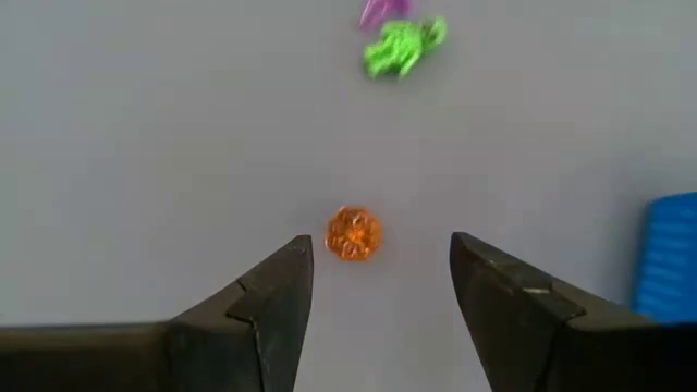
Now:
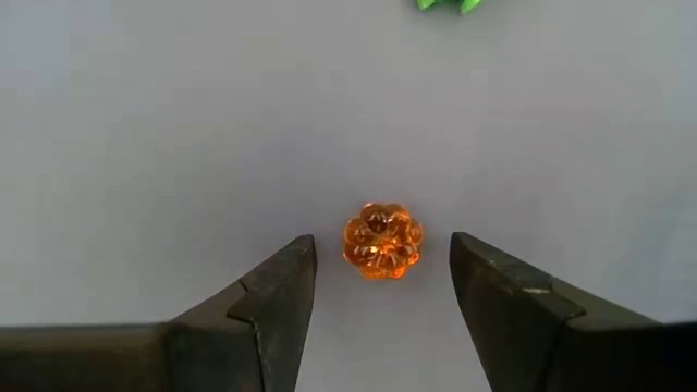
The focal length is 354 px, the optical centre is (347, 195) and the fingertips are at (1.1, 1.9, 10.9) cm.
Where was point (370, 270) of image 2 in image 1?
[345, 255]
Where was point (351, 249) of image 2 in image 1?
[330, 239]
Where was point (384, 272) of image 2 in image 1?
[356, 256]
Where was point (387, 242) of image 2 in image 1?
[355, 234]
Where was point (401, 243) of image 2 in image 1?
[366, 235]
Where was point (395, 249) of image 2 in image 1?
[362, 239]
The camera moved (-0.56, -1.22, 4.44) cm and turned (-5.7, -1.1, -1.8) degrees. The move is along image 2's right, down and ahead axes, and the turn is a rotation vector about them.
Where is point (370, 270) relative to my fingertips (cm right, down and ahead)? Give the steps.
Same point in image 1: (345, 255)
Lens distortion: small
Corrected for the turn = (345, 255) rotated by (5.7, 1.1, 1.8) degrees = (350, 219)
Disparity in y = 219 - 270 = -51 px
Pixels from centre = 219 - 195 = 24 px
Depth = (focal length × move down - pixels from centre × move ahead) / disparity = (354 × (-1.22) - 24 × 4.44) / (-51) = (-431.88 - 106.56) / (-51) = -538.44 / (-51) = 10.6 cm
Right of the camera = (x - centre x) × depth / focal length = (370 - 347) × 10.6 / 354 = 0.7 cm
Down from the camera = (y - centre y) × depth / focal length = (270 - 195) × 10.6 / 354 = 2.2 cm
Offset = (right, down, depth) - fingertips = (0.7, 2.2, 10.6) - (1.1, 1.9, 10.9) = (-0.4, 0.3, -0.3) cm
Between the fingers? yes
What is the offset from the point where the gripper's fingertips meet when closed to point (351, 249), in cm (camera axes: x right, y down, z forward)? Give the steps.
Same point in image 1: (330, 239)
Lens distortion: small
Corrected for the turn = (330, 239) rotated by (5.7, 1.1, 1.8) degrees = (336, 203)
Disparity in y = 203 - 249 = -46 px
Pixels from centre = 203 - 195 = 8 px
Depth = (focal length × move down - pixels from centre × move ahead) / disparity = (354 × (-1.22) - 8 × 4.44) / (-46) = (-431.88 - 35.52) / (-46) = -467.4 / (-46) = 10.2 cm
Right of the camera = (x - centre x) × depth / focal length = (351 - 347) × 10.2 / 354 = 0.1 cm
Down from the camera = (y - centre y) × depth / focal length = (249 - 195) × 10.2 / 354 = 1.6 cm
Offset = (right, down, depth) - fingertips = (0.1, 1.6, 10.2) - (1.1, 1.9, 10.9) = (-1.0, -0.3, -0.7) cm
Between the fingers? yes
